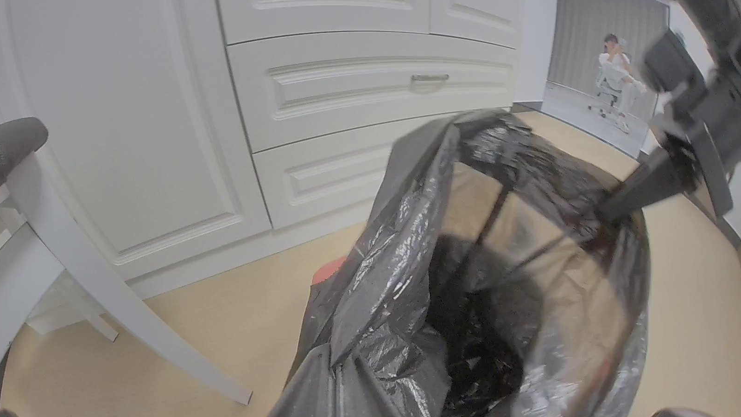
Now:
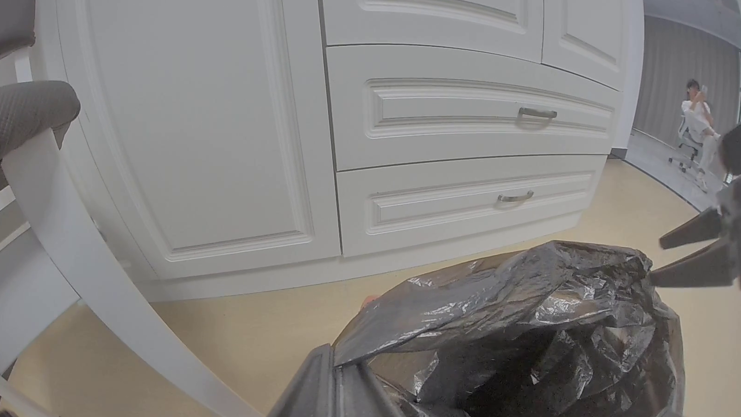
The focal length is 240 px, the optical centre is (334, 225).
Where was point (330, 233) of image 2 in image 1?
[257, 209]
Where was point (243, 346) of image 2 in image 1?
[201, 328]
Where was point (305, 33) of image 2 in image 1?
[208, 36]
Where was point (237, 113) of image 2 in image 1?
[156, 115]
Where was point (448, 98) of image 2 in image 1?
[342, 75]
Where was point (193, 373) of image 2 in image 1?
[155, 329]
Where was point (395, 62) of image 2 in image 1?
[290, 51]
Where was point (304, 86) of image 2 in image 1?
[212, 83]
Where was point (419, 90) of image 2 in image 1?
[314, 72]
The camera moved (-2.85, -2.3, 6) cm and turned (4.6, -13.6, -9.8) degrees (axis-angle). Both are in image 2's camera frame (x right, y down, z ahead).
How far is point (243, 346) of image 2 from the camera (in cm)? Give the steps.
Same point in image 1: (201, 328)
Lens distortion: too large to triangulate
Estimated depth ≈ 41.3 cm
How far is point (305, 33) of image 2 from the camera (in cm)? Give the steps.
Same point in image 1: (208, 36)
Lens distortion: too large to triangulate
Estimated depth ≈ 25.7 cm
